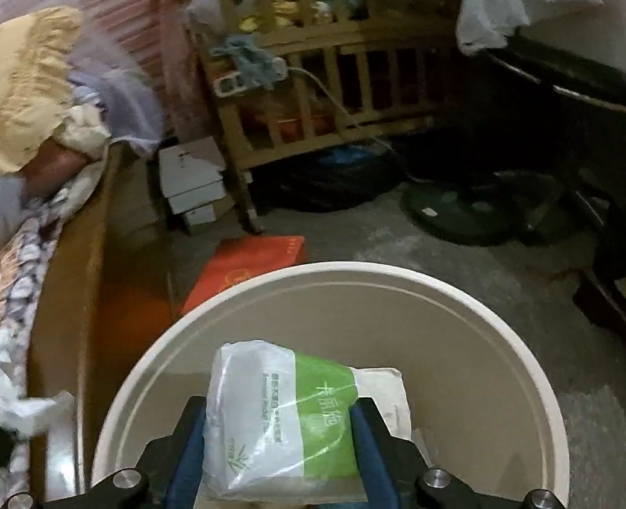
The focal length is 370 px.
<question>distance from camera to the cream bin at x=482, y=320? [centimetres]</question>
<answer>21.0</answer>
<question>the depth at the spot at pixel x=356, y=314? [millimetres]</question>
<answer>270</answer>
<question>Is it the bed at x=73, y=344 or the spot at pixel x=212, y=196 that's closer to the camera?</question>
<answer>bed at x=73, y=344</answer>
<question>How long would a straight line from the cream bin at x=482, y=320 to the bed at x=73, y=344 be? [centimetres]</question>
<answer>29.8</answer>
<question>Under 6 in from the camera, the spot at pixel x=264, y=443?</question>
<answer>yes</answer>
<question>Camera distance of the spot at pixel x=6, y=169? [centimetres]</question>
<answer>32.0</answer>
